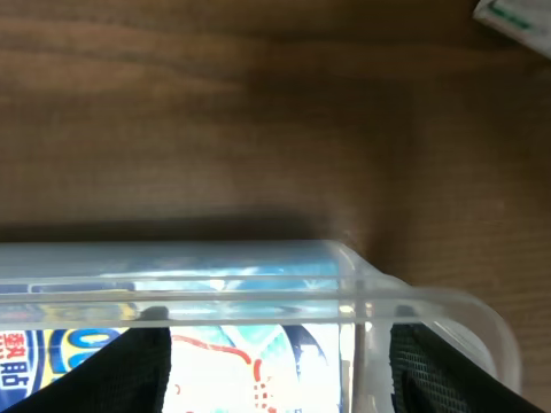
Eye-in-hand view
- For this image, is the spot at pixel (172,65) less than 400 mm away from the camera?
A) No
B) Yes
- B
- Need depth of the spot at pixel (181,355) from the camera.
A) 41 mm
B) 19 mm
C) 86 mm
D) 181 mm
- D
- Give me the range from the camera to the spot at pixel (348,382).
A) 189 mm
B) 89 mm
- A
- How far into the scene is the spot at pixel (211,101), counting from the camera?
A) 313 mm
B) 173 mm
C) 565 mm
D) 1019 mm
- B
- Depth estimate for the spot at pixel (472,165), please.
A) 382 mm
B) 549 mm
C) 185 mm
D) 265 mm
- C
